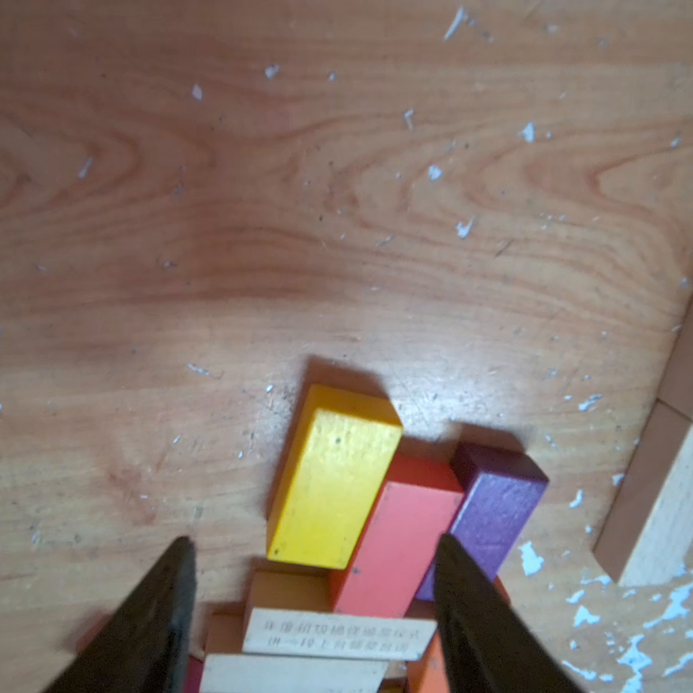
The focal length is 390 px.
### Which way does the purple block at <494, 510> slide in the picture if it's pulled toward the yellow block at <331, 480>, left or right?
Left

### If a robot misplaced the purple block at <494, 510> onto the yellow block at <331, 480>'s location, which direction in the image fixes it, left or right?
Right

